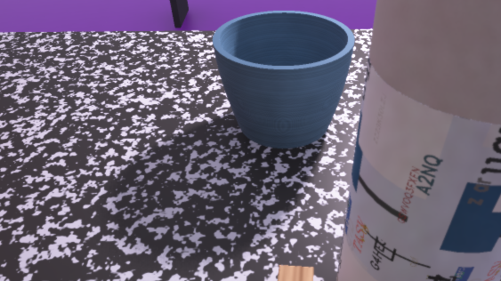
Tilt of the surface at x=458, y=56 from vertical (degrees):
0
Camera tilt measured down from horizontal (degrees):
37
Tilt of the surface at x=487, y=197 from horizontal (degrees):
90
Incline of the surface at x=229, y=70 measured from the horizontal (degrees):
85
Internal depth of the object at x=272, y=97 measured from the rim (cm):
6.5
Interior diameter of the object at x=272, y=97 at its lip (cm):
8.8
